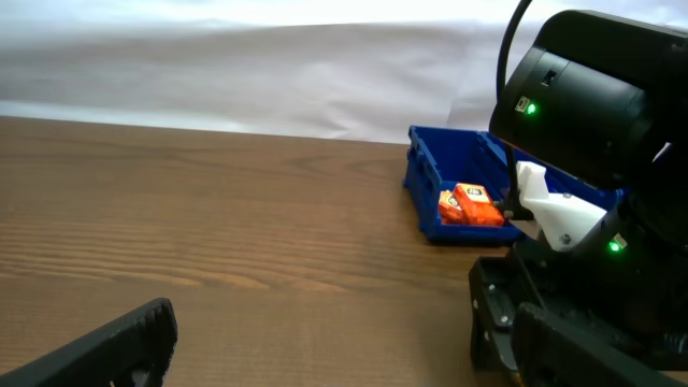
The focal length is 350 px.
the point at x=544, y=283–the point at x=371, y=248 distance (millimeters): 199
range to the point at x=197, y=263 (millimeters): 337
the point at x=358, y=243 range from camera (millimeters): 383
